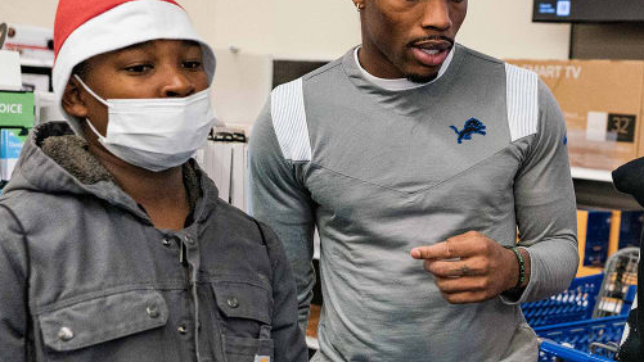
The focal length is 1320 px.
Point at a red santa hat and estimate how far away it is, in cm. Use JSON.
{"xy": [115, 17], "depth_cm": 172.4}
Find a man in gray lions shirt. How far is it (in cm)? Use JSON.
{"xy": [420, 279], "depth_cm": 210.3}
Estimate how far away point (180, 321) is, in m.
1.676
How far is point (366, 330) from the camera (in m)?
2.117
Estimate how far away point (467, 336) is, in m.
2.108
